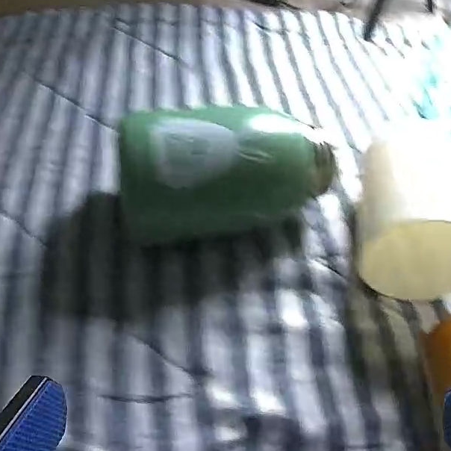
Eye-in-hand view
If the image is rotated 180 degrees, which side of the white cup does the green flask end up on: left or right? right
If objects were handed over in order from the top of the image to the bottom, which of the white cup or the green flask would be handed over last? the white cup
If this photo were flipped upside down, would the white cup appear above the green flask? yes
If this photo were flipped left-to-right, would the green flask be to the left or right of the white cup? right
